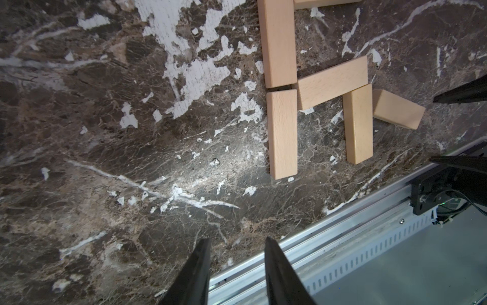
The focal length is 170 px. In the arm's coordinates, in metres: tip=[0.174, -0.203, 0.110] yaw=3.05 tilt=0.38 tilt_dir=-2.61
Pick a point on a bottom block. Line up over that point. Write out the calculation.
Bottom block: at (281, 100)
Spot straight below the gripper: (210, 178)
Gap right in the image ≈ 0.071 m
Gap up in the image ≈ 0.077 m
Image right, in the arm's axes = (cos(yaw), sin(yaw)) = (cos(3.05), sin(3.05)) = (-0.996, 0.091)
Image up, in the arm's axes = (-sin(yaw), cos(yaw)) = (-0.091, -0.996)
Move = gap right · image right + gap up · image up = 0.071 · (-0.996, 0.091) + 0.077 · (-0.091, -0.996) = (-0.078, -0.070) m
Goal = tip + move = (0.174, -0.203) + (-0.078, -0.070) = (0.096, -0.273) m
Distance to move = √((-0.078)² + (-0.070)²) = 0.105 m
Lined up before moving (within 0.02 m)? 0.105 ≥ 0.02, so no
